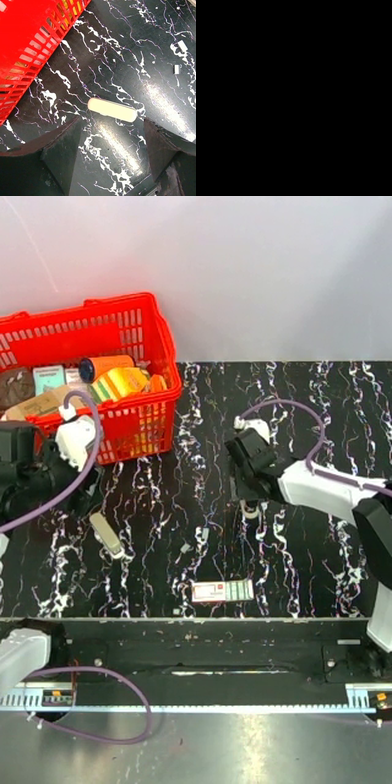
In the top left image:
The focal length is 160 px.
hand lined up w/ the stapler at (112, 109) to within 5 cm? Return JSON.
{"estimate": false}
